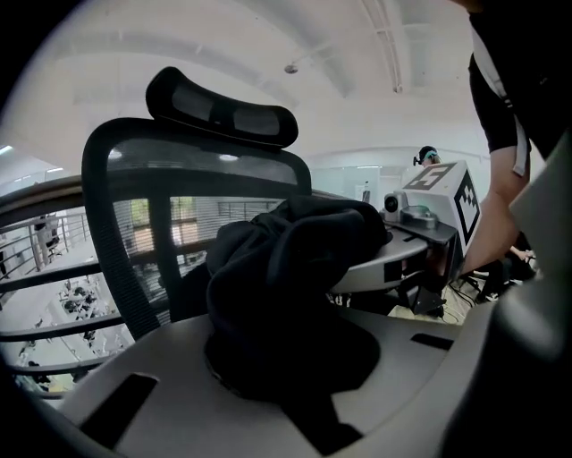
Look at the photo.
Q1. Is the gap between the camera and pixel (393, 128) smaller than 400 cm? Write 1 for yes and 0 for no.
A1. 1

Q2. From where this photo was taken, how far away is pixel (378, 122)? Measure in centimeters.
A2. 200.3 cm

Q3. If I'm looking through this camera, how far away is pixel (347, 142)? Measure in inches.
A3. 105.1 in

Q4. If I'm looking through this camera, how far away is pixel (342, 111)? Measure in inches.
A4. 95.4 in

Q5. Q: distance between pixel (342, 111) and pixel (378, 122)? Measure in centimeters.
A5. 91.6 cm

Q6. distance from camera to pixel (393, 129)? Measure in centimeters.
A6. 184.1 cm

